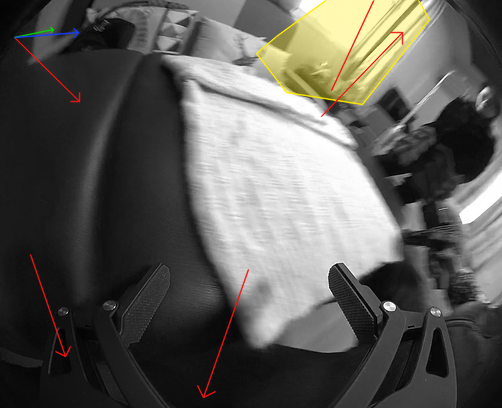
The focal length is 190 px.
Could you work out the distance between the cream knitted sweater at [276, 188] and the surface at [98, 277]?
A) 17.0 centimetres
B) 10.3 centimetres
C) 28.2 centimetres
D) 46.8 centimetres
A) 17.0 centimetres

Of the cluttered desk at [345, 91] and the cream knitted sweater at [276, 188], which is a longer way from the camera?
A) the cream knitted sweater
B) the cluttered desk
B) the cluttered desk

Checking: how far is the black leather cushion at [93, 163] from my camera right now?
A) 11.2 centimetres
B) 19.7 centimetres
A) 11.2 centimetres

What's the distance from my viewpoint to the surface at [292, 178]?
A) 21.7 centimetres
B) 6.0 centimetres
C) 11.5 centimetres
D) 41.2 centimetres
A) 21.7 centimetres

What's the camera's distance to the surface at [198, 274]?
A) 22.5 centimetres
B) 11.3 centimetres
B) 11.3 centimetres

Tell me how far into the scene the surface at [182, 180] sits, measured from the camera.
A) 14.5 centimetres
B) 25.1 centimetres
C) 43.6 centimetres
A) 14.5 centimetres

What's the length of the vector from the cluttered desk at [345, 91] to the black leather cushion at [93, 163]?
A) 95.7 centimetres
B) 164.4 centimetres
B) 164.4 centimetres

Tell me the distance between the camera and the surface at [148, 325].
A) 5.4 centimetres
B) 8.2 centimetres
B) 8.2 centimetres

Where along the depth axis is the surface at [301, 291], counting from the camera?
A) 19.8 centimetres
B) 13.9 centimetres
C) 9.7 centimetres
B) 13.9 centimetres

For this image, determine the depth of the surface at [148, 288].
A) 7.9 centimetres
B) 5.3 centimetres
A) 7.9 centimetres

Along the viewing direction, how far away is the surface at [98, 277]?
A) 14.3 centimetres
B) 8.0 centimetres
B) 8.0 centimetres

